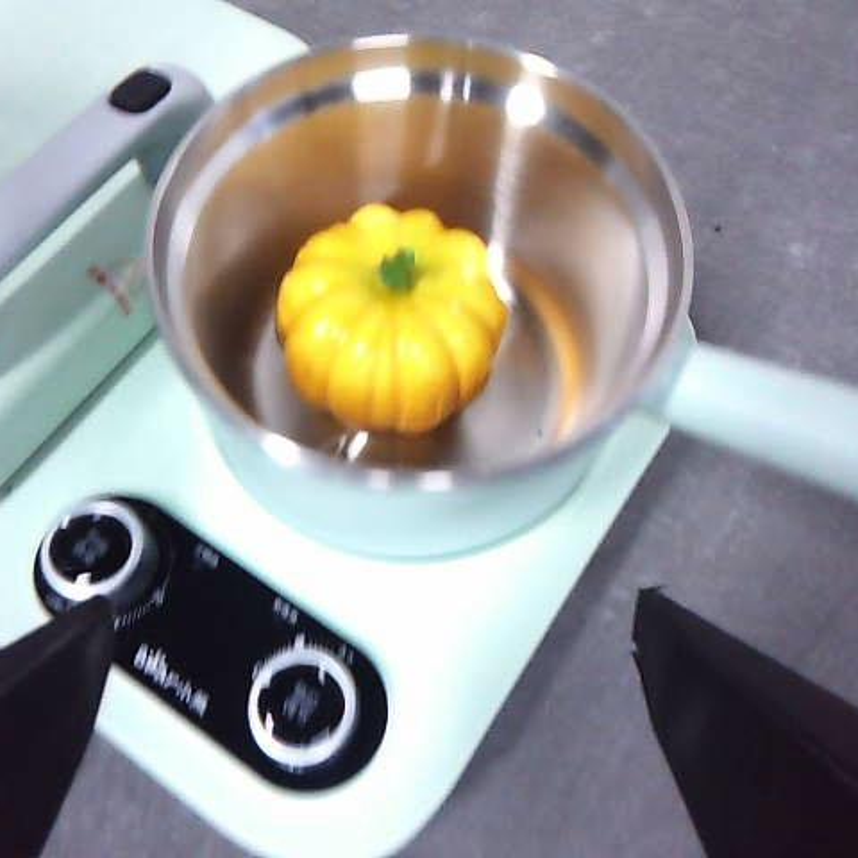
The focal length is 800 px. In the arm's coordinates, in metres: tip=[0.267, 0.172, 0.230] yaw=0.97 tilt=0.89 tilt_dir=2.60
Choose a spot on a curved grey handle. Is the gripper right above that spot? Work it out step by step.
Curved grey handle: at (18, 231)
Spot straight below the gripper: (401, 756)
Error right in the picture ≈ -0.116 m
Error up in the picture ≈ 0.142 m
Picture right, in the arm's axes = (cos(yaw), sin(yaw)) = (cos(0.97), sin(0.97)) = (0.565, 0.825)
Picture up, in the arm's axes = (-sin(yaw), cos(yaw)) = (-0.825, 0.565)
Move = error right × picture right + error up × picture up = -0.116 × (0.565, 0.825) + 0.142 × (-0.825, 0.565) = (-0.183, -0.015) m
Goal = tip + move = (0.267, 0.172) + (-0.183, -0.015) = (0.084, 0.157) m
Distance to move = √((-0.183)² + (-0.015)²) = 0.184 m
Lined up (within 0.02 m)? 0.184 ≥ 0.02, so no
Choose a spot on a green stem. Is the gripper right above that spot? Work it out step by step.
Green stem: at (399, 270)
Spot straight below the gripper: (401, 756)
Error right in the picture ≈ 0.003 m
Error up in the picture ≈ 0.138 m
Picture right, in the arm's axes = (cos(yaw), sin(yaw)) = (cos(0.97), sin(0.97)) = (0.565, 0.825)
Picture up, in the arm's axes = (-sin(yaw), cos(yaw)) = (-0.825, 0.565)
Move = error right × picture right + error up × picture up = 0.003 × (0.565, 0.825) + 0.138 × (-0.825, 0.565) = (-0.112, 0.080) m
Goal = tip + move = (0.267, 0.172) + (-0.112, 0.080) = (0.155, 0.252) m
Distance to move = √((-0.112)² + 0.080²) = 0.138 m
Lined up (within 0.02 m)? 0.138 ≥ 0.02, so no
